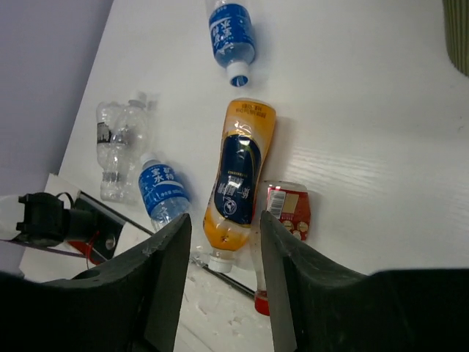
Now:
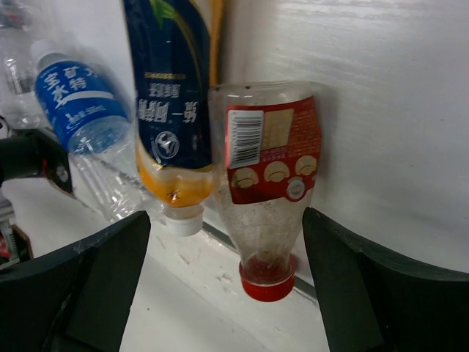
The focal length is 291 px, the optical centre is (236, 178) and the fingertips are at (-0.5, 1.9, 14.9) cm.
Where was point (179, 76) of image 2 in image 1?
[244, 175]
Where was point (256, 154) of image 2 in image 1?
[279, 213]
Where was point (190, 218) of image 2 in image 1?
[227, 259]
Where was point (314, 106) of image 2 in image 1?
[308, 197]
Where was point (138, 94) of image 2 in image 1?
[220, 180]
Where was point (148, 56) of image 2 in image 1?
[232, 164]
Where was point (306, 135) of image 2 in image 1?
[303, 211]
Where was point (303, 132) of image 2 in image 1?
[302, 209]
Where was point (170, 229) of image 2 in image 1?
[211, 266]
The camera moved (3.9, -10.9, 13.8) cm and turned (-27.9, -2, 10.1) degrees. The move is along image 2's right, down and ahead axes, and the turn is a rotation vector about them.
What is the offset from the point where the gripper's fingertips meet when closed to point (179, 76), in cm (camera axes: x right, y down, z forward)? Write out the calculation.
In image 1: (244, 175)
Lens distortion: small
Corrected for the turn = (244, 175) rotated by (27.9, 2, -10.1) degrees = (242, 18)
Disparity in x = 242 − 179 = 63 px
Pixels from centre = 242 − 236 = 6 px
Depth = (focal length × move right − pixels from centre × move ahead) ÷ disparity = (291 × 3.9 − 6 × 13.8) ÷ 63 = (1134.9 − 82.8) ÷ 63 = 1052.1 ÷ 63 = 16.7 cm
Right of the camera = (x − centre x) × depth ÷ focal length = (179 − 236) × 16.7 ÷ 291 = -3.3 cm
Down from the camera = (y − centre y) × depth ÷ focal length = (76 − 178) × 16.7 ÷ 291 = -5.9 cm
From the fingertips = (right, down, depth) − fingertips = (-3.3, -5.9, 16.7) − (-0.5, 1.9, 14.9) = (-2.8, -7.8, 1.8) cm
Between the fingers? no
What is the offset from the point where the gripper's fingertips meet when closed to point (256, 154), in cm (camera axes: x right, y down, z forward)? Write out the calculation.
In image 1: (279, 213)
Lens distortion: small
Corrected for the turn = (279, 213) rotated by (27.9, 2, -10.1) degrees = (286, 56)
Disparity in y = 56 − 154 = -98 px
Pixels from centre = 56 − 178 = -122 px
Depth = (focal length × move down − pixels from centre × move ahead) ÷ disparity = (291 × (-10.9) − (-122) × 13.8) ÷ (-98) = (-3171.9 − (-1683.6)) ÷ (-98) = -1488.3 ÷ (-98) = 15.2 cm
Right of the camera = (x − centre x) × depth ÷ focal length = (256 − 236) × 15.2 ÷ 291 = 1.0 cm
Down from the camera = (y − centre y) × depth ÷ focal length = (154 − 178) × 15.2 ÷ 291 = -1.3 cm
From the fingertips = (right, down, depth) − fingertips = (1.0, -1.3, 15.2) − (-0.5, 1.9, 14.9) = (1.5, -3.2, 0.3) cm
Between the fingers? no
